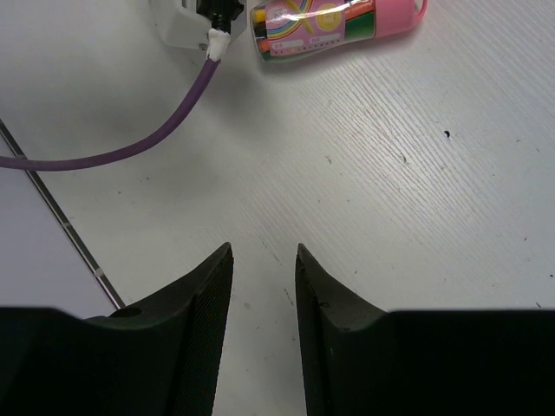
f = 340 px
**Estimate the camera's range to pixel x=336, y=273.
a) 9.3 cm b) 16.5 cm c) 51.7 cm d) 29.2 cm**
d

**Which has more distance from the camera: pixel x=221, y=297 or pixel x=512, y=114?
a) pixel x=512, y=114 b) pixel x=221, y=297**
a

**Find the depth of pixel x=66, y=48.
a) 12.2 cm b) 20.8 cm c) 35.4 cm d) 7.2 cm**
c

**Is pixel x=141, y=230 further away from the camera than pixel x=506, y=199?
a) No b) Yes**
b

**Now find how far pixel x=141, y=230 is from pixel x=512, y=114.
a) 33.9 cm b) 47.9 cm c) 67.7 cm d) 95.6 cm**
a

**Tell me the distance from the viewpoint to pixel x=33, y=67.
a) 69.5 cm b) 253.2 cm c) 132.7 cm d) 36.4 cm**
d

